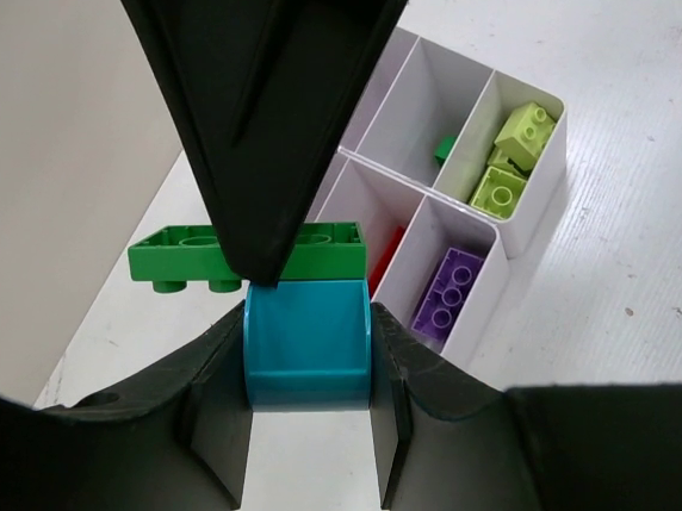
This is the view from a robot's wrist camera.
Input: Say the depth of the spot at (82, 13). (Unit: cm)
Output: 41.8 cm, roughly.
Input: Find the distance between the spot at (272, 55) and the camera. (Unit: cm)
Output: Close to 9.6 cm.
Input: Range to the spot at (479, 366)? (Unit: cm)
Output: 33.5 cm or so.
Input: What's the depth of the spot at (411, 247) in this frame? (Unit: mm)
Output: Around 304 mm.
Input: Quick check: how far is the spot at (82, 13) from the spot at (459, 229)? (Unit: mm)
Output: Around 389 mm.
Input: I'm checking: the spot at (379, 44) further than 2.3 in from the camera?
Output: yes
